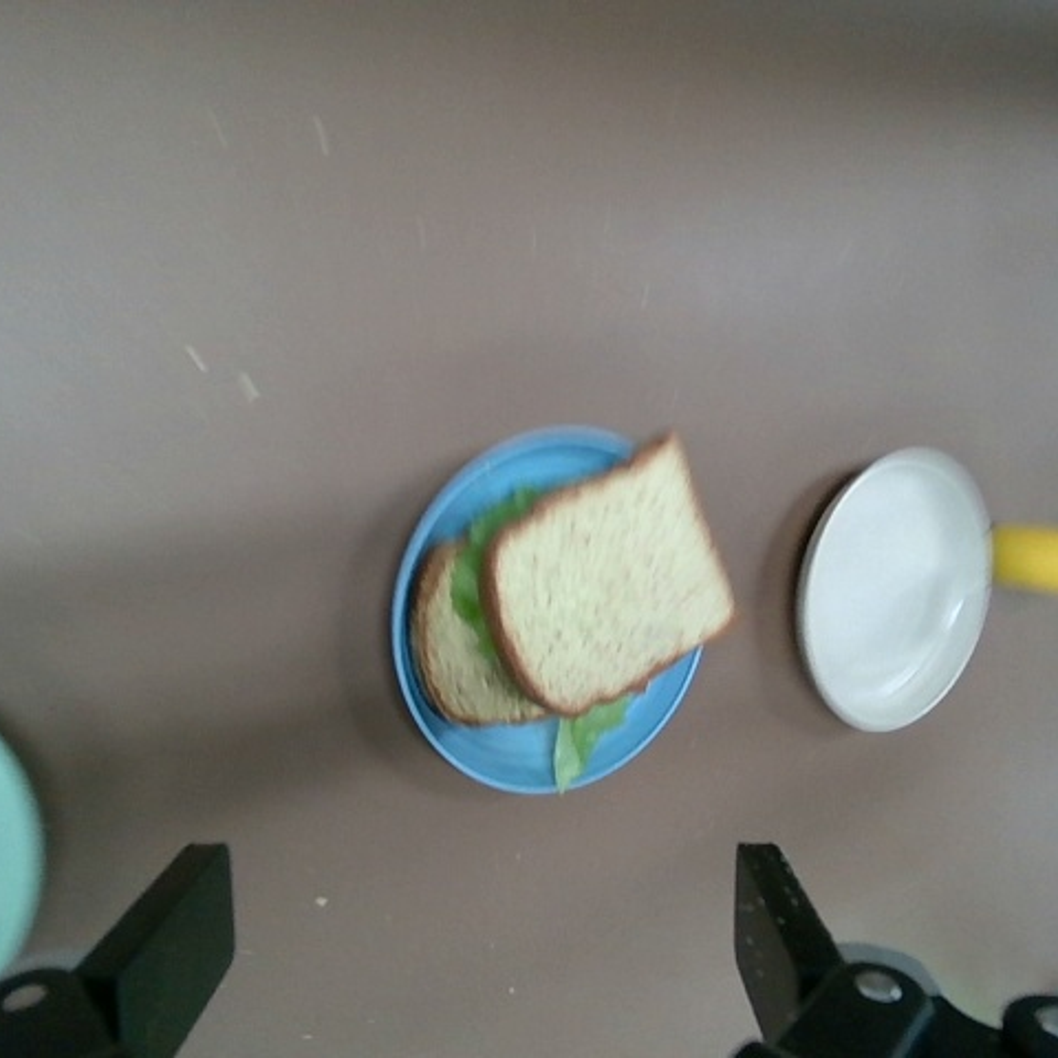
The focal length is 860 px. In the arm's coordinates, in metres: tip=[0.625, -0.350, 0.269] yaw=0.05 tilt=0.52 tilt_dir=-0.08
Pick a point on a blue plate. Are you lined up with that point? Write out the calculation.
Blue plate: at (512, 754)
Going straight down, the gripper lands at: (228, 598)
Gap right in the image ≈ 0.143 m
Gap up in the image ≈ -0.104 m
Image right, in the arm's axes = (cos(yaw), sin(yaw)) = (cos(0.05), sin(0.05)) = (0.999, 0.050)
Image up, in the arm's axes = (-sin(yaw), cos(yaw)) = (-0.050, 0.999)
Move = gap right × image right + gap up × image up = 0.143 × (0.999, 0.050) + (-0.104) × (-0.050, 0.999) = (0.148, -0.097) m
Goal = tip + move = (0.625, -0.350) + (0.148, -0.097) = (0.773, -0.447) m
Length of the move = √(0.148² + (-0.097)²) = 0.177 m
Lined up (within 0.02 m)? 0.177 ≥ 0.02, so no
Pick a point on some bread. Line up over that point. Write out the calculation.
Bread: at (605, 585)
Going straight down, the gripper lands at: (228, 598)
Gap right in the image ≈ 0.158 m
Gap up in the image ≈ 0.002 m
Image right, in the arm's axes = (cos(yaw), sin(yaw)) = (cos(0.05), sin(0.05)) = (0.999, 0.050)
Image up, in the arm's axes = (-sin(yaw), cos(yaw)) = (-0.050, 0.999)
Move = gap right × image right + gap up × image up = 0.158 × (0.999, 0.050) + 0.002 × (-0.050, 0.999) = (0.158, 0.010) m
Goal = tip + move = (0.625, -0.350) + (0.158, 0.010) = (0.783, -0.340) m
Length of the move = √(0.158² + 0.010²) = 0.158 m
Already lined up (within 0.02 m)? 0.158 ≥ 0.02, so no
